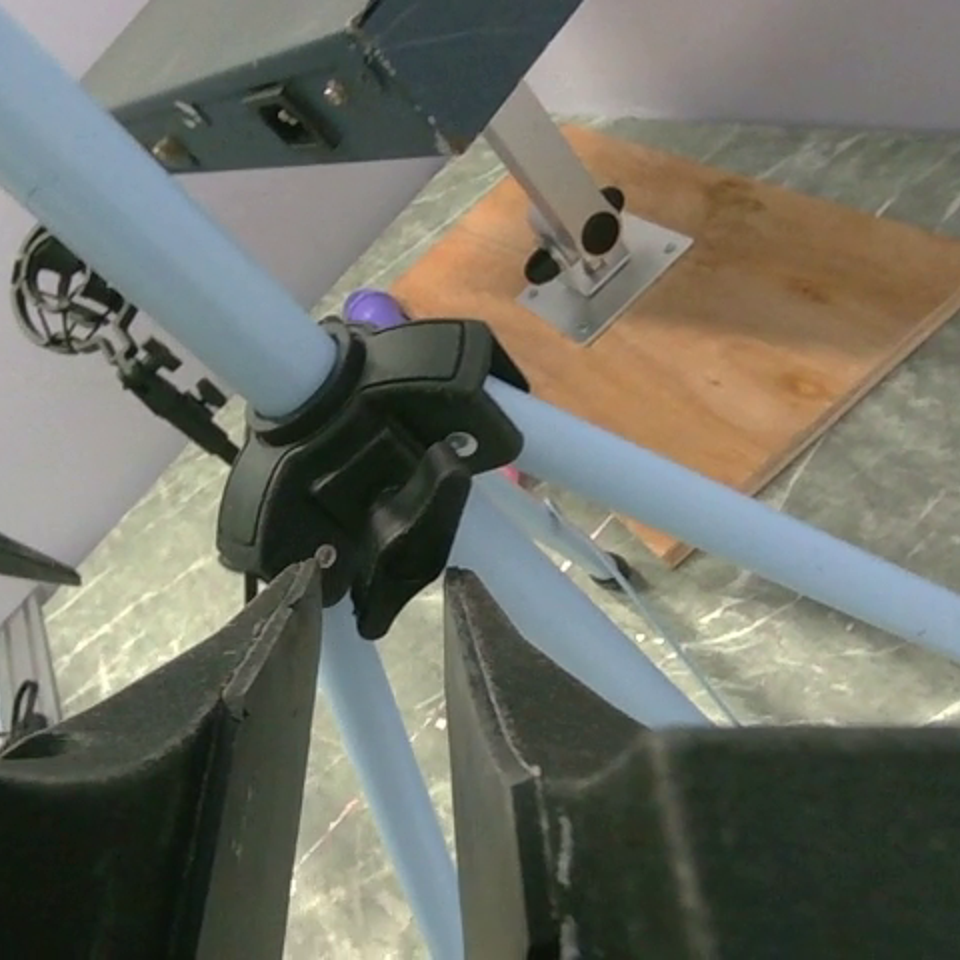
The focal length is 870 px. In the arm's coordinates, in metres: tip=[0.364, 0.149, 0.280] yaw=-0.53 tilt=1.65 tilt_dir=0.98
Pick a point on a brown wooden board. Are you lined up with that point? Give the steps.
Brown wooden board: at (811, 289)
Where the gripper would land if lowered straight down: (378, 585)
Error right in the picture ≈ 0.102 m
Error up in the picture ≈ 0.324 m
Picture right, in the arm's axes = (cos(yaw), sin(yaw)) = (cos(-0.53), sin(-0.53)) = (0.863, -0.506)
Picture up, in the arm's axes = (-sin(yaw), cos(yaw)) = (0.506, 0.863)
Move = error right · picture right + error up · picture up = 0.102 · (0.863, -0.506) + 0.324 · (0.506, 0.863) = (0.252, 0.228) m
Target = tip + move = (0.364, 0.149) + (0.252, 0.228) = (0.616, 0.377) m
Distance to move = √(0.252² + 0.228²) = 0.340 m
Lined up (within 0.02 m)? 0.340 ≥ 0.02, so no
